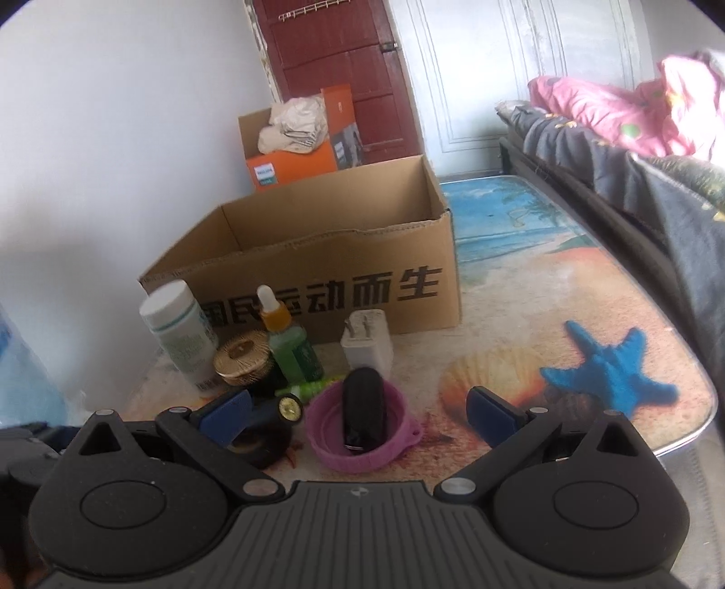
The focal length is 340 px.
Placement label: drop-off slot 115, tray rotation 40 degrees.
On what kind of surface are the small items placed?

The items are placed on a table surface decorated with a beach scene.

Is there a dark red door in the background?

Yes, a dark red door is visible in the background.

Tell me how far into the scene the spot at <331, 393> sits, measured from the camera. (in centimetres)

22.9 cm

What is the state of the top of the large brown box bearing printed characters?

Open at the top

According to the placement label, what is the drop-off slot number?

The drop-off slot number is 115.

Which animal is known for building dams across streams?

The beaver

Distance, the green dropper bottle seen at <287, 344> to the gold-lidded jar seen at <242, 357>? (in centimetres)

4.4 cm

